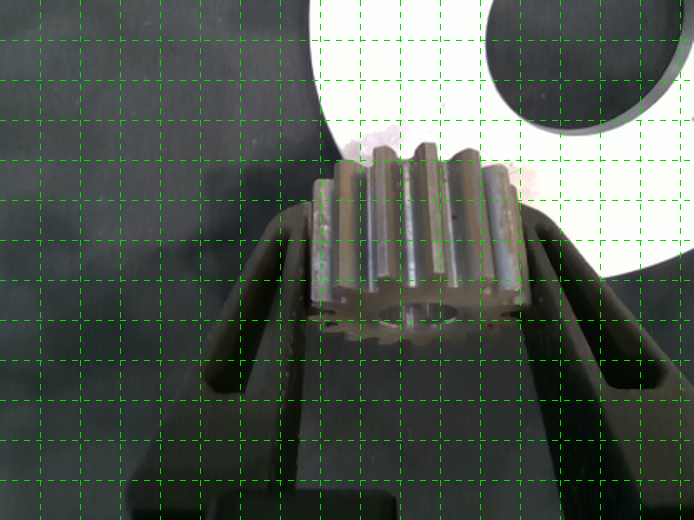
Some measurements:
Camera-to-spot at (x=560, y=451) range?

About 8.8 centimetres.

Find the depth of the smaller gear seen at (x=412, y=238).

The smaller gear seen at (x=412, y=238) sits about 9.6 centimetres away.

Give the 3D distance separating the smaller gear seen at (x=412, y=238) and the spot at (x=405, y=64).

6.6 centimetres

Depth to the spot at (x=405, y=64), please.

14.2 centimetres, roughly.

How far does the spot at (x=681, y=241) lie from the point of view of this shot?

Roughly 15.6 centimetres from the viewpoint.

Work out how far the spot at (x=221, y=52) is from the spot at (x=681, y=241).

The distance is about 13.8 centimetres.

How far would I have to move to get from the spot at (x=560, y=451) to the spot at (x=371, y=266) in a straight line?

My estimate is 4.3 centimetres.

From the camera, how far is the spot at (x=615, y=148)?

Its depth is about 14.7 centimetres.

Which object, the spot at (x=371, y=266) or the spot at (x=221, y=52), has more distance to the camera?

The spot at (x=221, y=52) is further.

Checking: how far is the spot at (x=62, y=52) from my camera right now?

Maybe 15.2 centimetres.

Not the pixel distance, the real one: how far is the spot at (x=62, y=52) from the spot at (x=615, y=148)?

15.2 centimetres or so.

